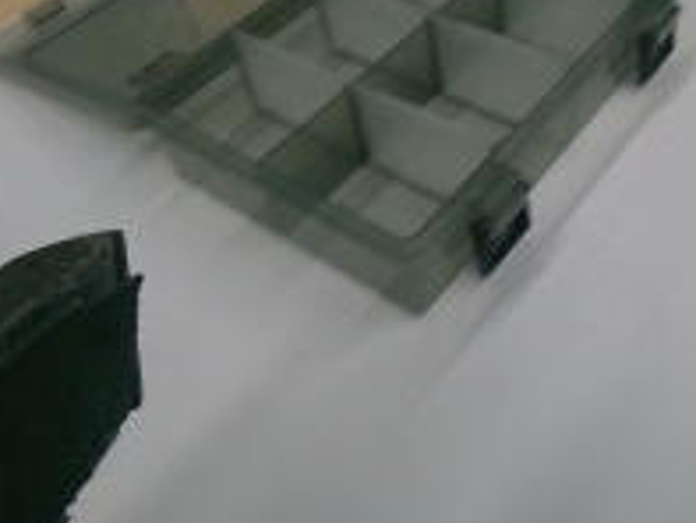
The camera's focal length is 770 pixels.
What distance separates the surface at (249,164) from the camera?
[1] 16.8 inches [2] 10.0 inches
2
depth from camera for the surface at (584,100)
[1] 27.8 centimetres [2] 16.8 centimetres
1
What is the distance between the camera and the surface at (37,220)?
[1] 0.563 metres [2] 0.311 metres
2
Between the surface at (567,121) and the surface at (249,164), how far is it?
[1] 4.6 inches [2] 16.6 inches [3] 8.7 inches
1
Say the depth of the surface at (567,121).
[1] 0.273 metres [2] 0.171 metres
1
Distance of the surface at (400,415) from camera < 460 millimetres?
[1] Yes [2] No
1
